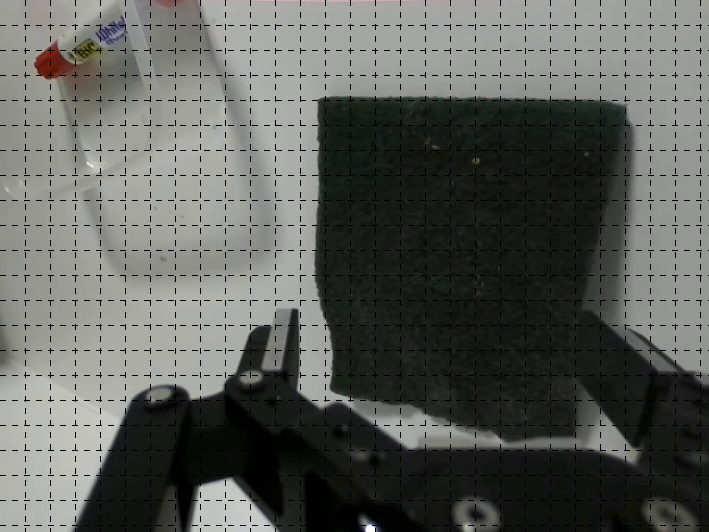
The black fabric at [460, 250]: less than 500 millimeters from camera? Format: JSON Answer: {"result": true}
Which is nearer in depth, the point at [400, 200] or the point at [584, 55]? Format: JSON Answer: {"result": "point at [584, 55]"}
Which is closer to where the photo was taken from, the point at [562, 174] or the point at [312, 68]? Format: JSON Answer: {"result": "point at [562, 174]"}
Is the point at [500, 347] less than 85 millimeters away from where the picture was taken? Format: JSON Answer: {"result": false}
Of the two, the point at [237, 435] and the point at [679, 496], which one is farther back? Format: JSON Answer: {"result": "point at [237, 435]"}
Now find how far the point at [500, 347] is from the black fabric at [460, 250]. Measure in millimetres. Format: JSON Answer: {"result_mm": 41}
